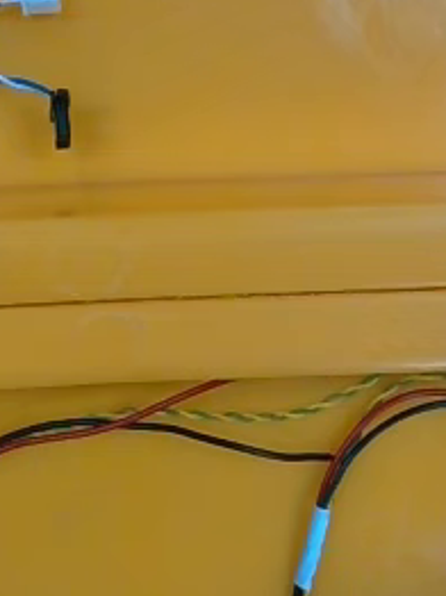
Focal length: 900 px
Tell me the distance from the viewpoint to the spot at pixel (249, 560). Tell me briefly. -> Estimated at 24.0 centimeters.
i need the depth for the spot at pixel (180, 394)
Answer in a sentence. -> That's 23.0 centimeters.
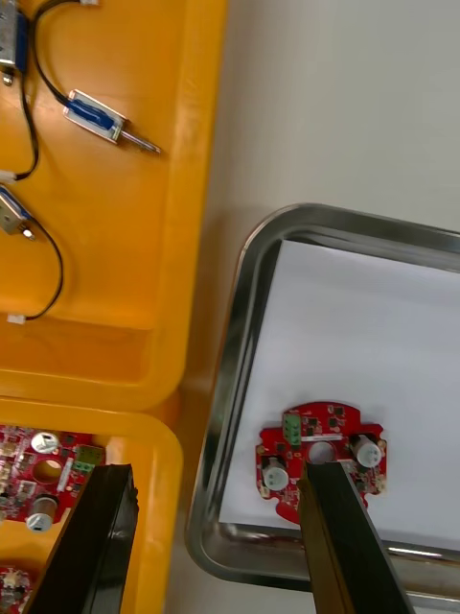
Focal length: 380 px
Tell me the distance from the viewpoint to the spot at pixel (83, 264). Tell me briefly. -> Estimated at 23.3 centimeters.
i need the depth for the spot at pixel (294, 407)
Answer in a sentence. -> That's 25.8 centimeters.
